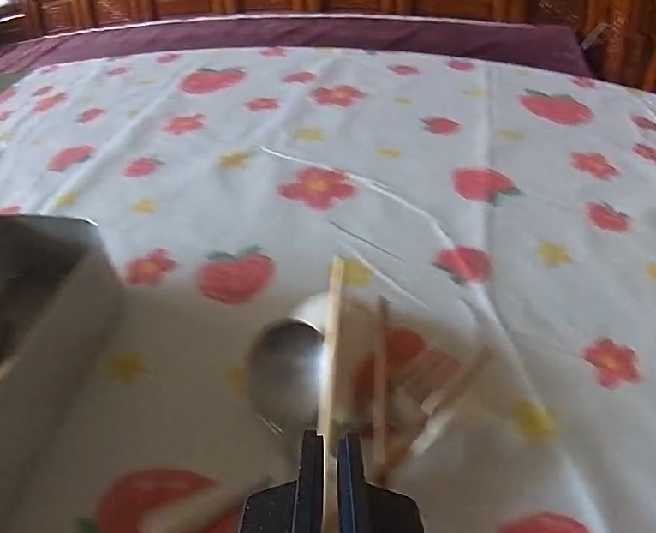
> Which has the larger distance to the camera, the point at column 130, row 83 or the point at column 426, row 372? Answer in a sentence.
Ranking the point at column 130, row 83 and the point at column 426, row 372 by depth, the farther comes out as the point at column 130, row 83.
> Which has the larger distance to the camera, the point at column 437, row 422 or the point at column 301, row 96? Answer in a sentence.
Ranking the point at column 437, row 422 and the point at column 301, row 96 by depth, the farther comes out as the point at column 301, row 96.
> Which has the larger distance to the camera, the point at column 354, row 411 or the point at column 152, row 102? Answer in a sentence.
Ranking the point at column 354, row 411 and the point at column 152, row 102 by depth, the farther comes out as the point at column 152, row 102.
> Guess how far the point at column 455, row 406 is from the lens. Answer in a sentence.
The point at column 455, row 406 is at a depth of 230 millimeters.
